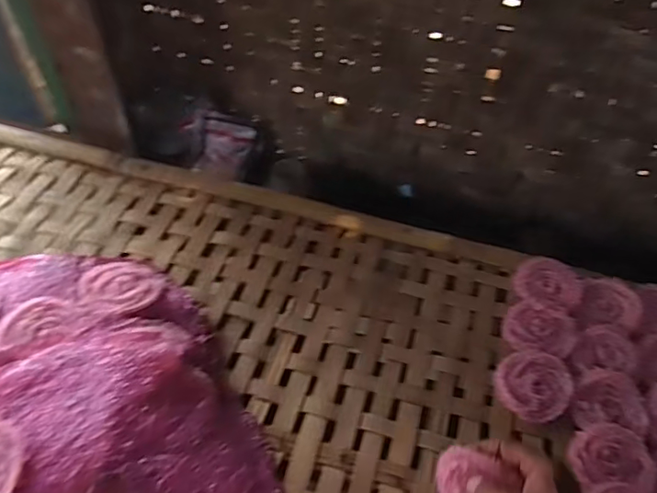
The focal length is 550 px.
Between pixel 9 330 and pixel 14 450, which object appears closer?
pixel 14 450

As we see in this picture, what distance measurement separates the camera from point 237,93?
0.844 meters

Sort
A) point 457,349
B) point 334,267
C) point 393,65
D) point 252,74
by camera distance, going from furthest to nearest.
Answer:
point 252,74
point 393,65
point 334,267
point 457,349

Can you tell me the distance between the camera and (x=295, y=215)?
27.36 inches

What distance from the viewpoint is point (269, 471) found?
19.81 inches

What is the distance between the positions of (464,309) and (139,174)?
1.441ft

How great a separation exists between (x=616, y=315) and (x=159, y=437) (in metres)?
0.487

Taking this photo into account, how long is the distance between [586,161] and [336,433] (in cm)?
48.3

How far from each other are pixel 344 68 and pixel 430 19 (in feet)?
0.460

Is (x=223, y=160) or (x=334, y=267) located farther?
(x=223, y=160)

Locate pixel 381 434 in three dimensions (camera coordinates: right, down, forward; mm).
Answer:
(52, 178, 526)

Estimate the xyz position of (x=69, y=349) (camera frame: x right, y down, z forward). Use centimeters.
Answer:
(-24.3, 9.8, 54.5)

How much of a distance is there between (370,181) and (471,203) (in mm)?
162

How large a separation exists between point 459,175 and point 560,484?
49.3 centimetres

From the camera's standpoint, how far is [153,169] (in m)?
0.727

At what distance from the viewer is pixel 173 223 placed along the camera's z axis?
68.5 cm

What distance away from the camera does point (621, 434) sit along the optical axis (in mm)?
516

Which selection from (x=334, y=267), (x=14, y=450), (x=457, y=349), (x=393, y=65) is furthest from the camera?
(x=393, y=65)

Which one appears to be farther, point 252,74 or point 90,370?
point 252,74

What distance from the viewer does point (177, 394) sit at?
1.712ft

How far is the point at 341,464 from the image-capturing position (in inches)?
20.17

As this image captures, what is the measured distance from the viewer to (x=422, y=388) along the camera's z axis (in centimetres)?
55.6

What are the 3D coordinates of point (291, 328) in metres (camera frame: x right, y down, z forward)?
(-0.038, 0.088, 0.602)
